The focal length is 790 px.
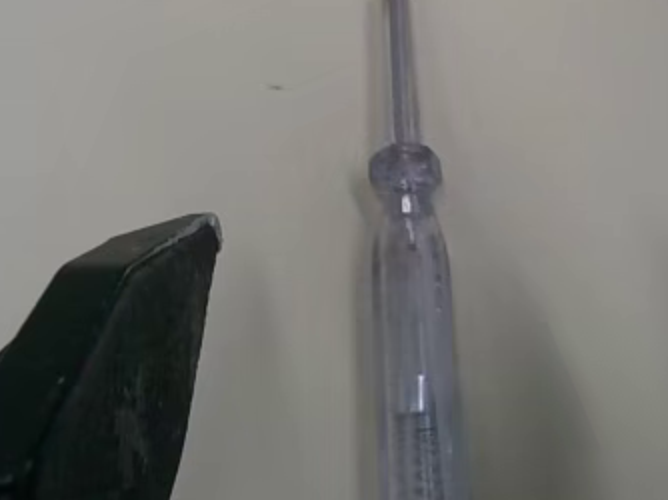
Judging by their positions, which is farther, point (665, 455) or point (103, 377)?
point (665, 455)

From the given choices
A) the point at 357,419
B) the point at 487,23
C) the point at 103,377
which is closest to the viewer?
the point at 103,377

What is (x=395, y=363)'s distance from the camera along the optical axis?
126 millimetres

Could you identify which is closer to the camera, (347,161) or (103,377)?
(103,377)

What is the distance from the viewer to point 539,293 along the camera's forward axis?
131 mm

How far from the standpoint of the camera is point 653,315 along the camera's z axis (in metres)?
0.132

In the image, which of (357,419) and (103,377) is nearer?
(103,377)

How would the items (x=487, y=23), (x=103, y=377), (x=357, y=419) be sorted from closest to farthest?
(x=103, y=377) → (x=357, y=419) → (x=487, y=23)

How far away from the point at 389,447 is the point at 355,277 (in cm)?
2.7

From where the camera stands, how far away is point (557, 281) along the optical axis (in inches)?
5.21

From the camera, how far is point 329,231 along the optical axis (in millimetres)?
132

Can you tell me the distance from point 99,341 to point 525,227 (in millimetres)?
85

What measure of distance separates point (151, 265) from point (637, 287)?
0.288 feet

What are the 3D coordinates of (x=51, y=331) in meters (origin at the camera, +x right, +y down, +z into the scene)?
(-0.023, 0.007, 0.069)

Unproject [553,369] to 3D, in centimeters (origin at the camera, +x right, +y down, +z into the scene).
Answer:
(3.6, 1.9, 12.8)

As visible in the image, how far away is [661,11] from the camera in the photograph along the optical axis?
0.152 m

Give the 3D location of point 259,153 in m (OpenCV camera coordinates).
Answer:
(-0.013, -0.017, 0.136)

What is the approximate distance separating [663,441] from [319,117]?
0.259 ft

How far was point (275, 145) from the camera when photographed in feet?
0.448

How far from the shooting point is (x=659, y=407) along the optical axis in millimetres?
127

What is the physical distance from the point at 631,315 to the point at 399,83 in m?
0.058

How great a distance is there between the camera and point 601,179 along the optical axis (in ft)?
0.455
